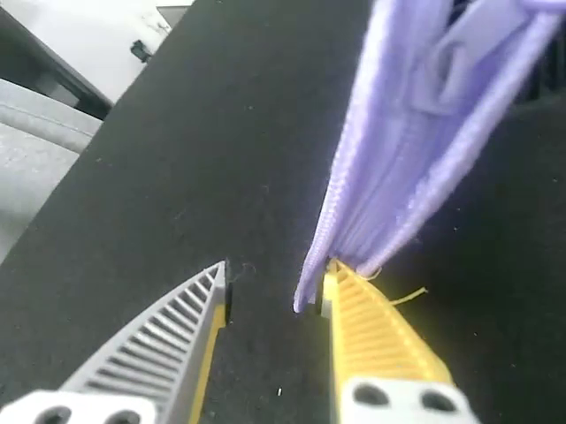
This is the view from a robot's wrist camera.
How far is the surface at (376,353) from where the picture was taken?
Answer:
about 3.7 in
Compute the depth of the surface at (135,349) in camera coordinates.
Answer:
about 3.5 in
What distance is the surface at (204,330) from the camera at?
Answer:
about 4.0 in
